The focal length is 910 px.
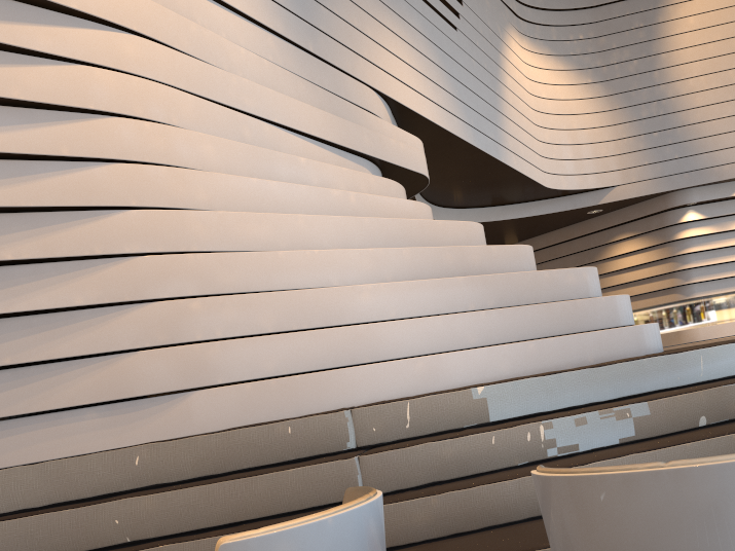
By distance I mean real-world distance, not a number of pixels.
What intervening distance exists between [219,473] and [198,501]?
0.18 meters

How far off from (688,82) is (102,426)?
913cm

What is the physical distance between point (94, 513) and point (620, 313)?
289 centimetres

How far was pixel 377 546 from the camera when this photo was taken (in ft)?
5.66

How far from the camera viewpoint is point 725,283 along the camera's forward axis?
11135 mm

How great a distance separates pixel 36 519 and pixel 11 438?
31cm

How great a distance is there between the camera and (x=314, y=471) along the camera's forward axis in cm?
340

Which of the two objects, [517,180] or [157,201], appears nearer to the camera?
[157,201]

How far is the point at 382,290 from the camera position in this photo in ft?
13.4

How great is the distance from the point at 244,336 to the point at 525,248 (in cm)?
187

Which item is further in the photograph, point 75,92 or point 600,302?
point 600,302

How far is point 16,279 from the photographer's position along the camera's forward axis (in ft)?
10.8

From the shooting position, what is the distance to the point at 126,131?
3557mm

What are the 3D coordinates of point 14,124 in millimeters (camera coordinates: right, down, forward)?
(-1238, -526, 3258)

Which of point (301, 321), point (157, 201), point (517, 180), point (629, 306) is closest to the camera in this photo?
point (157, 201)

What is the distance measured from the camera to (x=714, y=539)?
4.75 ft

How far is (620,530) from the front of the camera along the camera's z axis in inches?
60.4

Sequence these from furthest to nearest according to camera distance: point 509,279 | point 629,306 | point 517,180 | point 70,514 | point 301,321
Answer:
1. point 517,180
2. point 629,306
3. point 509,279
4. point 301,321
5. point 70,514

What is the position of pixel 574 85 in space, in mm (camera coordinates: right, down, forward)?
(2441, -2231, 10802)

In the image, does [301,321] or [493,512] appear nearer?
[493,512]

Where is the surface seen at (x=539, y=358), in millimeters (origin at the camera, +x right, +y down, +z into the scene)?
(814, 393, 4264)

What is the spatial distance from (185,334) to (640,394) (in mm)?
2090

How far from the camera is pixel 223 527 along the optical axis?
3333mm
